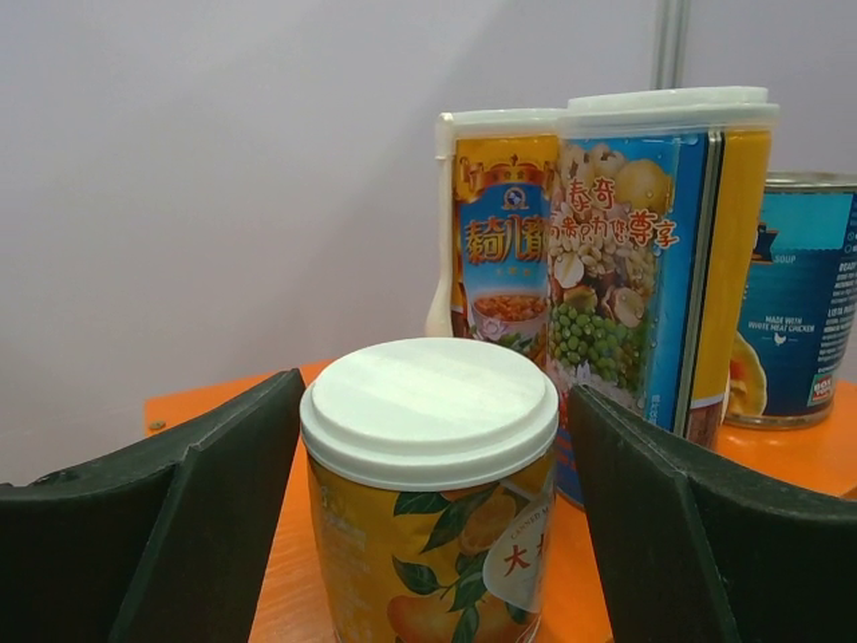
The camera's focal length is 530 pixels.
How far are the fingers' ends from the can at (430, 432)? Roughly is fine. About 0.04 m
